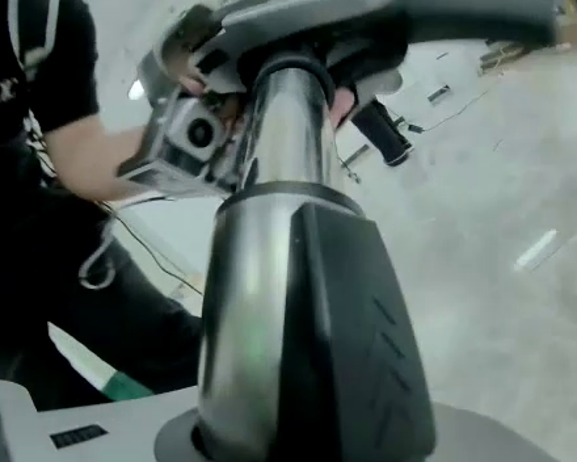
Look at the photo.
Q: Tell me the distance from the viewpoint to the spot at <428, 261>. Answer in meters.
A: 0.529 meters
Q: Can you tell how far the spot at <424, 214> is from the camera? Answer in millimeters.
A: 723 millimeters
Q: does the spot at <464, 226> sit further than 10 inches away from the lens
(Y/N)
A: Y
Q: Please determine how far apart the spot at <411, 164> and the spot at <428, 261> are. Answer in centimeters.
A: 98.3 centimeters
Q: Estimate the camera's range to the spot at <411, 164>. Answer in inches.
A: 48.7 inches
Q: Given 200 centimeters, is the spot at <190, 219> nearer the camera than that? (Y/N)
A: N
